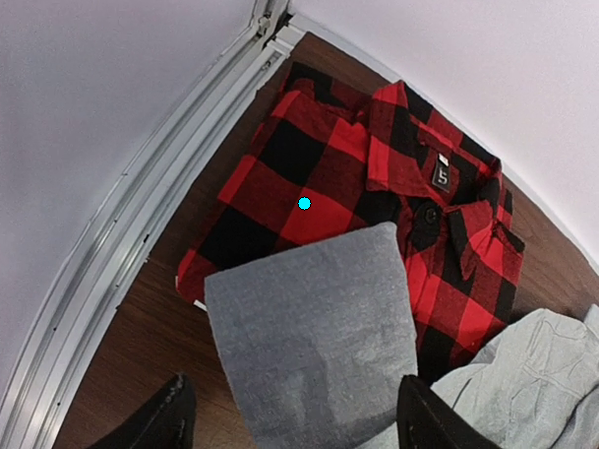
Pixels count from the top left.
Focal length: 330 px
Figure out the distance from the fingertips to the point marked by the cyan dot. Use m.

0.138m

